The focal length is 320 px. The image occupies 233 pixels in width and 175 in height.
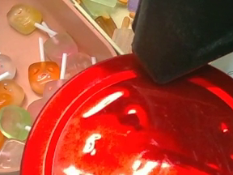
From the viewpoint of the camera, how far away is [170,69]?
7.5 centimetres

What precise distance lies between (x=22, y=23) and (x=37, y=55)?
0.085ft

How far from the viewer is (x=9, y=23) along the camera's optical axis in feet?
0.793

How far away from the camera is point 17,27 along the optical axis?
0.239m

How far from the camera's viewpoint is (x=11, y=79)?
216mm

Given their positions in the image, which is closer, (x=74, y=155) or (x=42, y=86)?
(x=74, y=155)

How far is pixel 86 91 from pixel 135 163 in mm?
21

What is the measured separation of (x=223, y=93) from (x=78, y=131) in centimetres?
3.6

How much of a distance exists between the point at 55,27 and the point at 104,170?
0.184 meters

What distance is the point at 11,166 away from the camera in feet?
0.574

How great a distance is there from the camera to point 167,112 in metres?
0.075

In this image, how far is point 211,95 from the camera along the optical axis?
0.255ft

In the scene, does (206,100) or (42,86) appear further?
(42,86)

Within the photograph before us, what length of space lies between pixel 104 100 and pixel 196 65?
0.076ft

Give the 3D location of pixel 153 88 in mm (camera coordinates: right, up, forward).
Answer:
(9, 0, 80)

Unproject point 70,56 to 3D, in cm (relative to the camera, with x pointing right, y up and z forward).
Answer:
(-3.0, 2.0, 21.9)

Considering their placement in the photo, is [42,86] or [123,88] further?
[42,86]

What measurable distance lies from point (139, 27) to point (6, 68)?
0.164 m

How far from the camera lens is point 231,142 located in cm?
7.1

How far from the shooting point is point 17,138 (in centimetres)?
19.2

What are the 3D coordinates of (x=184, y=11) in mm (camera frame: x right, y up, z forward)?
(14, 15, 65)
